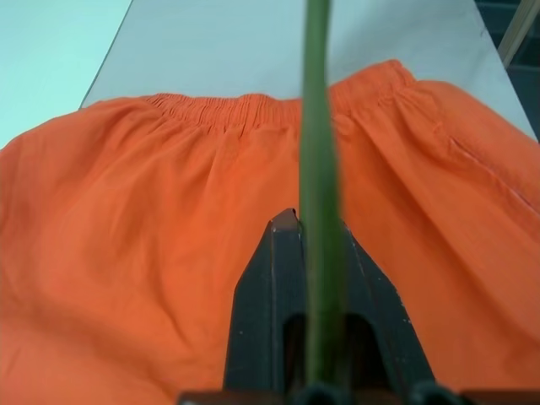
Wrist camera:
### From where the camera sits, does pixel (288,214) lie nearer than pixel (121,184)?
Yes.

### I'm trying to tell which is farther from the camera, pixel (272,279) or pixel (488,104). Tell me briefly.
Pixel (488,104) is further.

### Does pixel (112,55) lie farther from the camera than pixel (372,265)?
Yes.

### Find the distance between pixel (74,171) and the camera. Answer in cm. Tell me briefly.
21.2 centimeters or so.

